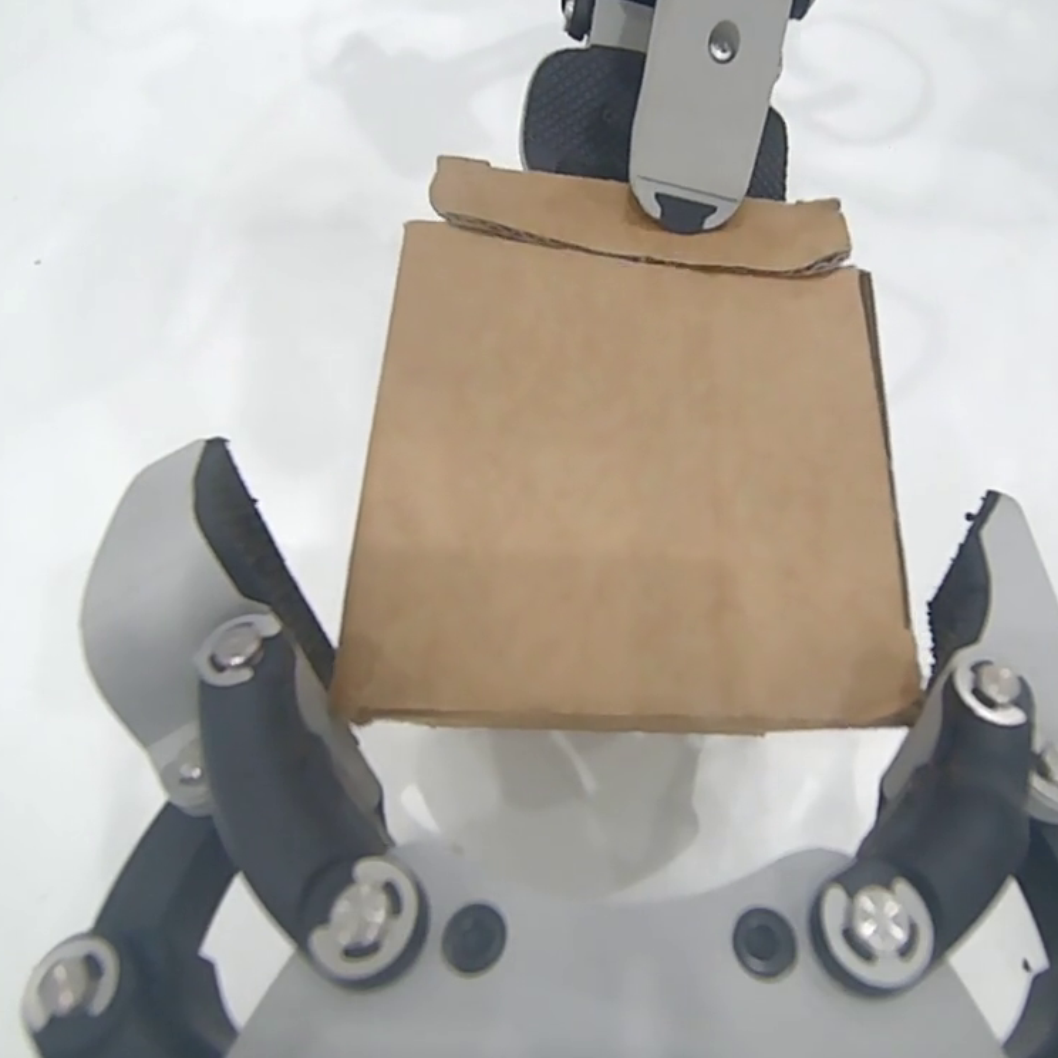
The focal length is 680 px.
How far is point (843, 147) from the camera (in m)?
0.246
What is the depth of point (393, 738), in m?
0.156
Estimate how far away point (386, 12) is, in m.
0.244
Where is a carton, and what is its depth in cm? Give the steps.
Pixel: (622, 524)
Endpoints: (366, 470), (893, 496)
Size in the image = √((893 - 366)² + (496 - 470)²) = 528 px
Real size ≈ 7.9 cm
Depth = focal length · real size / size in the image = 680 · 7.9 / 528 = 10.2 cm
